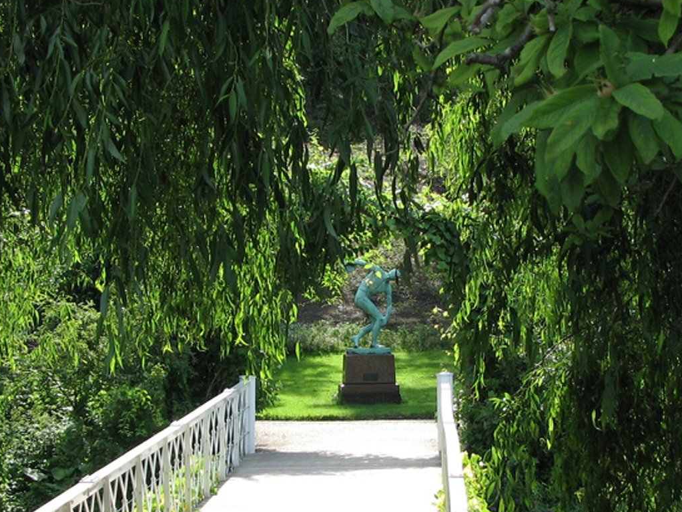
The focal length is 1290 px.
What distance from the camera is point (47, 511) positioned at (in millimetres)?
7981

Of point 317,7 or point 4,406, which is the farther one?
point 4,406

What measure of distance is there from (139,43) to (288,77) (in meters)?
0.52

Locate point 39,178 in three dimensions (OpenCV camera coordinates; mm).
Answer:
(-1006, -258, 4346)

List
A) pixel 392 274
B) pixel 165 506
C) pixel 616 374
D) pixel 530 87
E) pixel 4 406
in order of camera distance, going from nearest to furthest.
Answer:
1. pixel 530 87
2. pixel 616 374
3. pixel 165 506
4. pixel 4 406
5. pixel 392 274

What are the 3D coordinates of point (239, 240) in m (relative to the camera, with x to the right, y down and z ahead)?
(-0.34, -0.05, 4.34)

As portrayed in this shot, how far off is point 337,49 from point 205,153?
623 millimetres

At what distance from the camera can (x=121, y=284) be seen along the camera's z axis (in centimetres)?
423

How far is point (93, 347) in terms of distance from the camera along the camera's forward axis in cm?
1651

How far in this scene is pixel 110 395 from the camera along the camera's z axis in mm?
17220

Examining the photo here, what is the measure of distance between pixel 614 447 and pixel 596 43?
3.22 metres

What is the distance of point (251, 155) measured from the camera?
4.30 m

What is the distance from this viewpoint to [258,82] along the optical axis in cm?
423

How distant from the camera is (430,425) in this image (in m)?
21.4

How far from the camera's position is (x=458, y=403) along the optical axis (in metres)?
17.3

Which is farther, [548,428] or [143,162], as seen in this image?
[548,428]

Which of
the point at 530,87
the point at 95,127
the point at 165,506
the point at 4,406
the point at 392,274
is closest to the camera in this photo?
the point at 530,87

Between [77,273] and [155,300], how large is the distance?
1119 cm

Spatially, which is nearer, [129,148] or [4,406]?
[129,148]

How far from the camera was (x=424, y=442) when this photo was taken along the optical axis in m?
19.1

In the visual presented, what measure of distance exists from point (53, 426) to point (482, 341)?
1035 centimetres

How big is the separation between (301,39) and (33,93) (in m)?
0.90

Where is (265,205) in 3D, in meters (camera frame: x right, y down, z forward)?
(-0.25, -0.17, 4.30)
